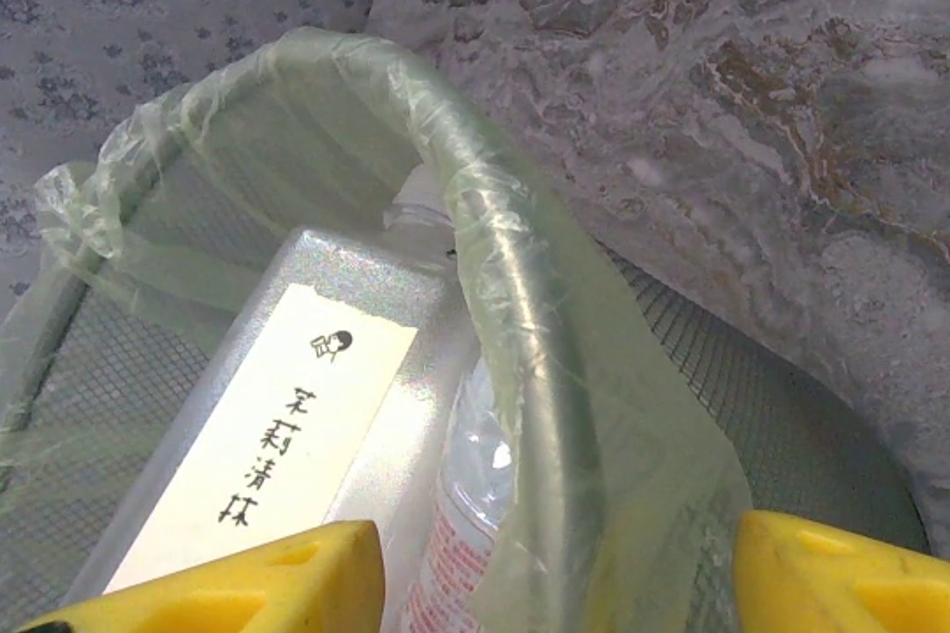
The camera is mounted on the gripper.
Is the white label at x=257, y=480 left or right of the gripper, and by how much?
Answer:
left by 59 millimeters
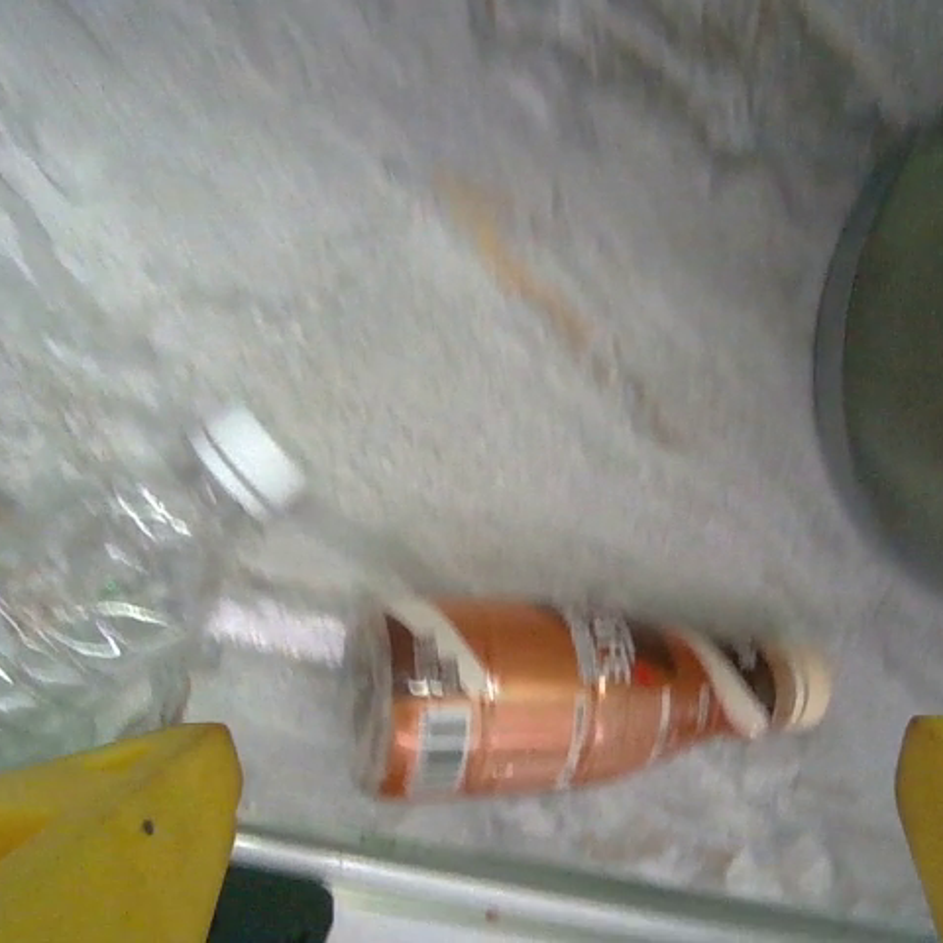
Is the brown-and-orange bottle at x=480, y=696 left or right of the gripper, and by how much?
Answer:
left by 22 millimeters
